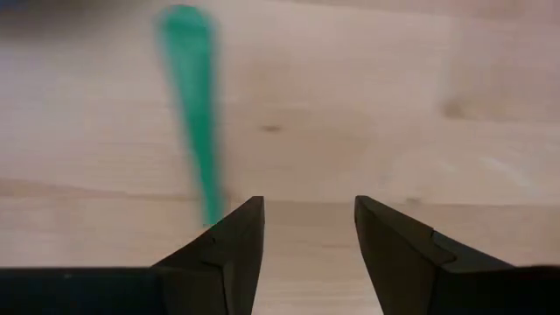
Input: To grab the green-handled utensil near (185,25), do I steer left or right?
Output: left
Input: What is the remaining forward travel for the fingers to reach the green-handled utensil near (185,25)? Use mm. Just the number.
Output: 40
